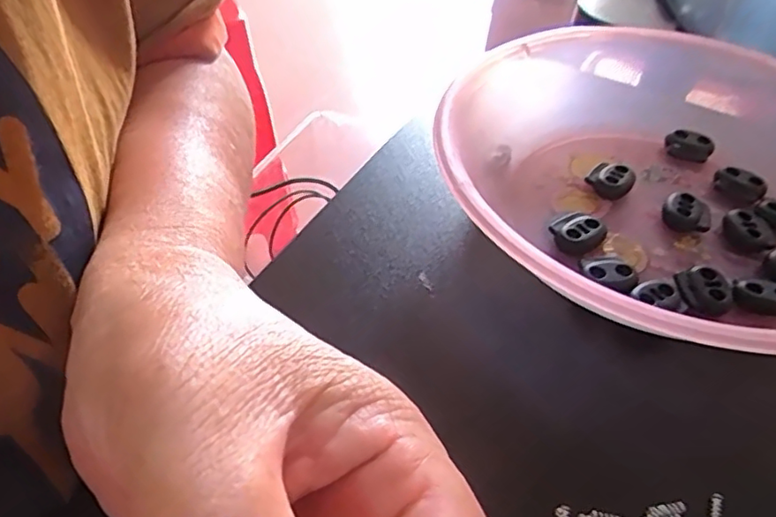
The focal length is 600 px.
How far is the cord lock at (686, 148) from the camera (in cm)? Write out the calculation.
Edges: (664, 138), (713, 152)
Physical span ≈ 2.4 cm
Span in pixels = √((713 − 664)² + (152 − 138)²) = 51 px
Depth = focal length × physical span ÷ span in pixels = 600 × 2.4 ÷ 51 = 28.2 cm
